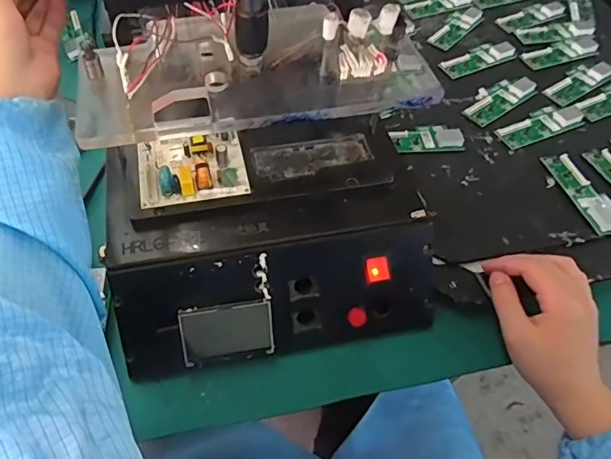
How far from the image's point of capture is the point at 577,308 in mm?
422

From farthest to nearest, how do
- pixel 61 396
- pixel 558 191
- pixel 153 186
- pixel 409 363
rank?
pixel 558 191, pixel 409 363, pixel 153 186, pixel 61 396

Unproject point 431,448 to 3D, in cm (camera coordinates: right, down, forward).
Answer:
(14.0, 24.6, 59.5)

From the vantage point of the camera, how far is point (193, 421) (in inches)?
15.50

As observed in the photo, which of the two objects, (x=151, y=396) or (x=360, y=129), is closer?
(x=151, y=396)

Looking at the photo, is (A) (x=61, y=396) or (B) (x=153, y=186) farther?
(B) (x=153, y=186)

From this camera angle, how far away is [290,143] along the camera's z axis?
1.431 feet

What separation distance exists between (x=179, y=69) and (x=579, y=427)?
420 mm

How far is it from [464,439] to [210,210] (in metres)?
0.43

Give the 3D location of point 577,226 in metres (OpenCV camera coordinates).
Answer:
(0.256, -0.005, 0.497)

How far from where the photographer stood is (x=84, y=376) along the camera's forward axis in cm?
27.7

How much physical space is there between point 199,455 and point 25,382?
1.138ft

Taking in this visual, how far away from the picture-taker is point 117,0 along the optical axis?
0.32m

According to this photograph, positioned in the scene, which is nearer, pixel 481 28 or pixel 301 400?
pixel 301 400

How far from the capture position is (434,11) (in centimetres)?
69.9

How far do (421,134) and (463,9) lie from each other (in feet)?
0.88

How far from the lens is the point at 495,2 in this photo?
28.25 inches

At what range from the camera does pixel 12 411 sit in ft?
0.79

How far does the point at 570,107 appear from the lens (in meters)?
0.59

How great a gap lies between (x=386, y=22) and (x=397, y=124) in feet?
0.75

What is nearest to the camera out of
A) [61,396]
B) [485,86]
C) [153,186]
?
[61,396]

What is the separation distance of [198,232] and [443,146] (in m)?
0.30

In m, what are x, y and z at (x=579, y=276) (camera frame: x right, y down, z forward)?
(0.227, 0.037, 0.441)
